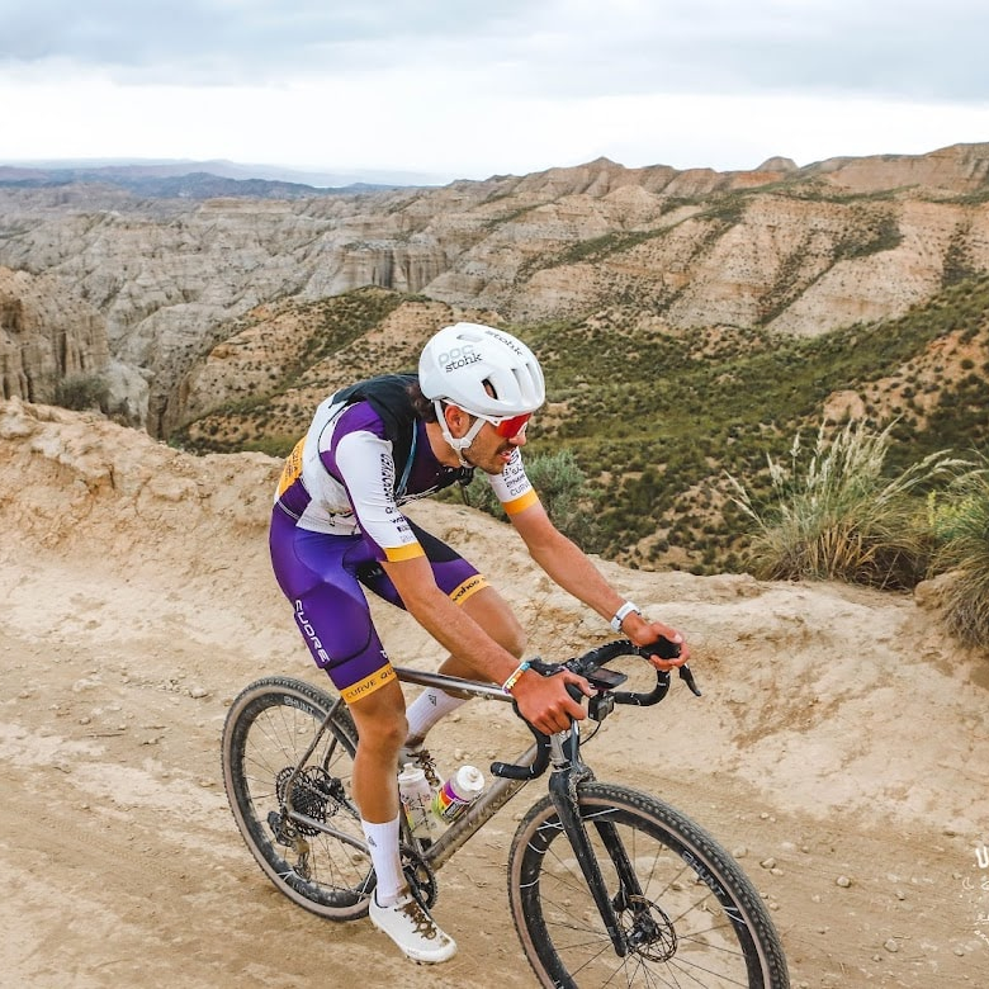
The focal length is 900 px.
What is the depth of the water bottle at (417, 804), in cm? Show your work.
Edges: (412, 763), (420, 837)
Actual span ≈ 30.9 cm
Span in the image = √((420 − 412)² + (837 − 763)²) = 74 px
Distance from the camera = focal length × actual span / span in the image = 900 × 30.9 / 74 = 375.8 cm
